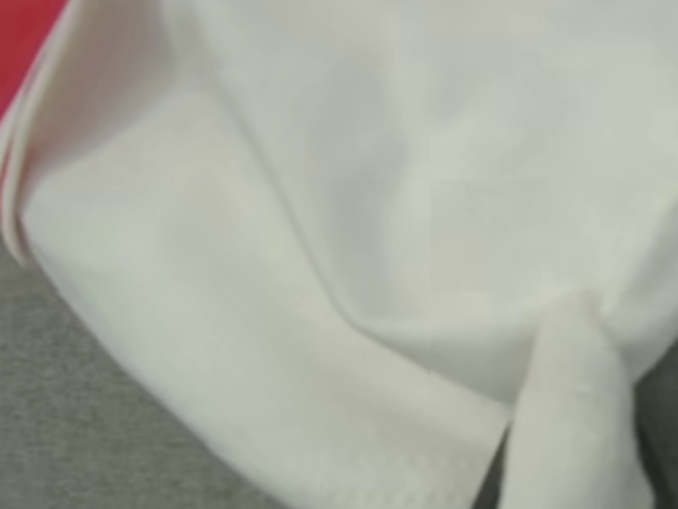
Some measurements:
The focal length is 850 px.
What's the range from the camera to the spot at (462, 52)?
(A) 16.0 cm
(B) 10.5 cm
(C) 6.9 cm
B
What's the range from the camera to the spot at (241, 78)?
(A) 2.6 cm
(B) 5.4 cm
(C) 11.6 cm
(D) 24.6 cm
C
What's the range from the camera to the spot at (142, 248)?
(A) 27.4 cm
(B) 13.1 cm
B
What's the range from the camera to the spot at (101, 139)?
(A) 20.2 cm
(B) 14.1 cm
B
